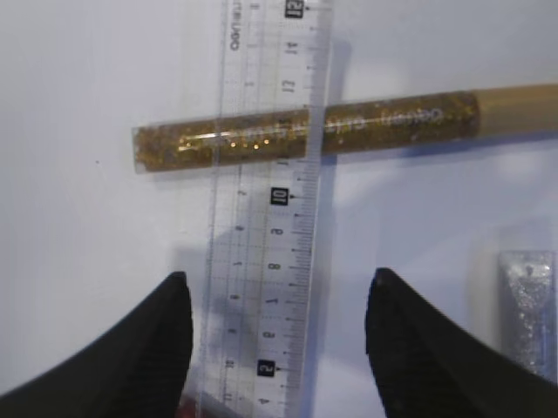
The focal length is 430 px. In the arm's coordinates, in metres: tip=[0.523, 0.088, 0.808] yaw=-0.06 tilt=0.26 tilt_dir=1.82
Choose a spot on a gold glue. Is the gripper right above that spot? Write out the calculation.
Gold glue: pixel (305, 131)
Spot straight below the gripper: (276, 281)
Offset right in the picture ≈ 0.007 m
Offset up in the picture ≈ 0.043 m
Picture right, in the arm's axes = (cos(yaw), sin(yaw)) = (cos(-0.06), sin(-0.06)) = (0.998, -0.060)
Picture up, in the arm's axes = (-sin(yaw), cos(yaw)) = (0.060, 0.998)
Move = offset right × picture right + offset up × picture up = 0.007 × (0.998, -0.060) + 0.043 × (0.060, 0.998) = (0.010, 0.042) m
New position = tip + move = (0.523, 0.088) + (0.010, 0.042) = (0.533, 0.130) m
Distance to move = √(0.010² + 0.042²) = 0.043 m
Lined up (within 0.02 m)? 0.043 ≥ 0.02, so no
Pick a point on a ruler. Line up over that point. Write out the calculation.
Ruler: pixel (271, 219)
Spot straight below the gripper: (276, 281)
Offset right in the picture ≈ -0.002 m
Offset up in the picture ≈ 0.018 m
Picture right, in the arm's axes = (cos(yaw), sin(yaw)) = (cos(-0.06), sin(-0.06)) = (0.998, -0.060)
Picture up, in the arm's axes = (-sin(yaw), cos(yaw)) = (0.060, 0.998)
Move = offset right × picture right + offset up × picture up = -0.002 × (0.998, -0.060) + 0.018 × (0.060, 0.998) = (-0.001, 0.018) m
New position = tip + move = (0.523, 0.088) + (-0.001, 0.018) = (0.522, 0.106) m
Distance to move = √((-0.001)² + 0.018²) = 0.018 m
Lined up already (within 0.02 m)? 0.018 < 0.02, so yes
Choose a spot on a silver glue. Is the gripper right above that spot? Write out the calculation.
Silver glue: pixel (527, 305)
Spot straight below the gripper: (276, 281)
Offset right in the picture ≈ 0.072 m
Offset up in the picture ≈ -0.007 m
Picture right, in the arm's axes = (cos(yaw), sin(yaw)) = (cos(-0.06), sin(-0.06)) = (0.998, -0.060)
Picture up, in the arm's axes = (-sin(yaw), cos(yaw)) = (0.060, 0.998)
Move = offset right × picture right + offset up × picture up = 0.072 × (0.998, -0.060) + (-0.007) × (0.060, 0.998) = (0.071, -0.011) m
New position = tip + move = (0.523, 0.088) + (0.071, -0.011) = (0.594, 0.077) m
Distance to move = √(0.071² + (-0.011)²) = 0.072 m
Lined up (within 0.02 m)? 0.072 ≥ 0.02, so no
